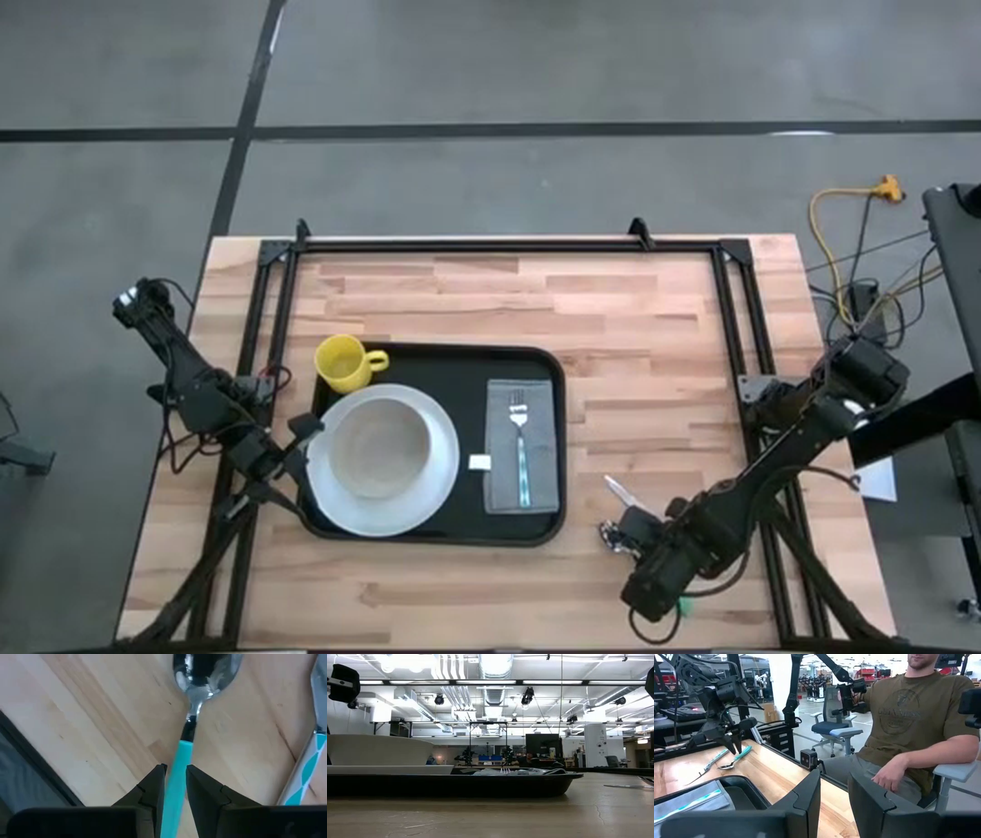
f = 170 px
Q1. how much left or right till im lined up with the shiny silver spoon @ 196,702
A1. I'd say 12 mm to the right.

Q2. Is 60 mm more than the distance from the fingertips to the knife @ 307,768? (yes/no)
A2. No

Q3. Measure how far the shiny silver spoon @ 196,702 sits above or below the gripper's centerline in the wrist view.
A3. Offset is 44 mm up.

Q4. Tell me how much farther the gripper must advance to line up with the shiny silver spoon @ 196,702.
A4. Roughly 16 mm.

